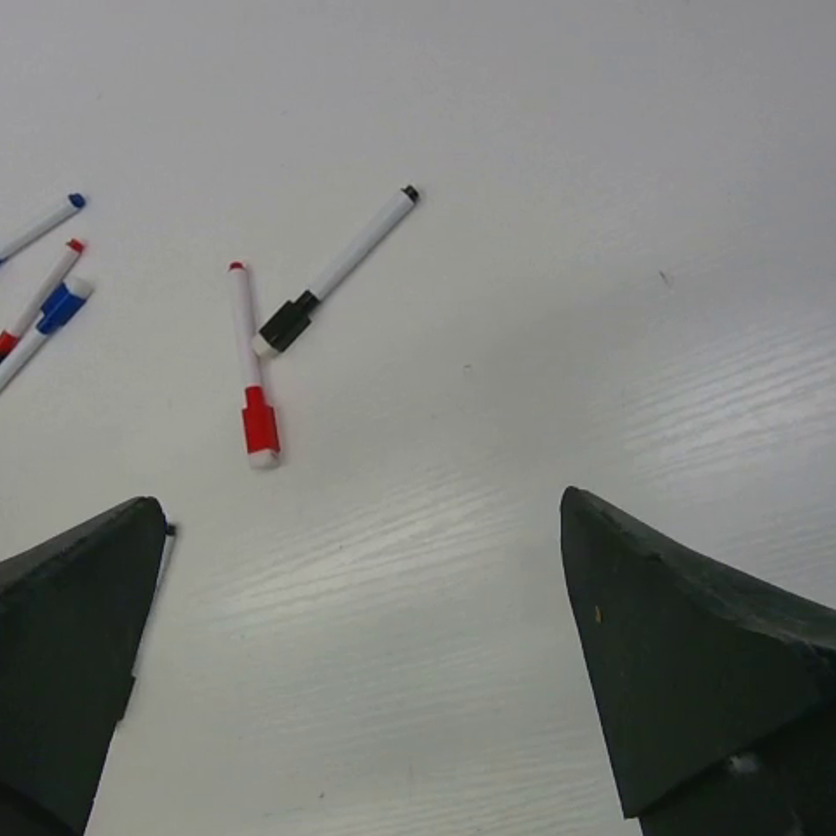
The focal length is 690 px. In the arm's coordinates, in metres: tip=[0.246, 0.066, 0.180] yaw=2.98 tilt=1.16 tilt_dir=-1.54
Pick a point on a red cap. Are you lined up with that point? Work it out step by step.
Red cap: at (258, 425)
Where the gripper would land, going straight down: (523, 549)
Gap right in the image ≈ -0.123 m
Gap up in the image ≈ 0.063 m
Image right, in the arm's axes = (cos(yaw), sin(yaw)) = (cos(2.98), sin(2.98)) = (-0.987, 0.161)
Image up, in the arm's axes = (-sin(yaw), cos(yaw)) = (-0.161, -0.987)
Move = gap right × image right + gap up × image up = -0.123 × (-0.987, 0.161) + 0.063 × (-0.161, -0.987) = (0.111, -0.082) m
New position = tip + move = (0.246, 0.066) + (0.111, -0.082) = (0.357, -0.016) m
Distance to move = √(0.111² + (-0.082)²) = 0.138 m
Lined up (within 0.02 m)? 0.138 ≥ 0.02, so no
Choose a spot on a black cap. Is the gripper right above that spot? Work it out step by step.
Black cap: at (284, 323)
Where the gripper would land, going straight down: (523, 549)
Gap right in the image ≈ -0.108 m
Gap up in the image ≈ 0.113 m
Image right, in the arm's axes = (cos(yaw), sin(yaw)) = (cos(2.98), sin(2.98)) = (-0.987, 0.161)
Image up, in the arm's axes = (-sin(yaw), cos(yaw)) = (-0.161, -0.987)
Move = gap right × image right + gap up × image up = -0.108 × (-0.987, 0.161) + 0.113 × (-0.161, -0.987) = (0.088, -0.129) m
New position = tip + move = (0.246, 0.066) + (0.088, -0.129) = (0.334, -0.063) m
Distance to move = √(0.088² + (-0.129)²) = 0.156 m
Lined up (within 0.02 m)? 0.156 ≥ 0.02, so no
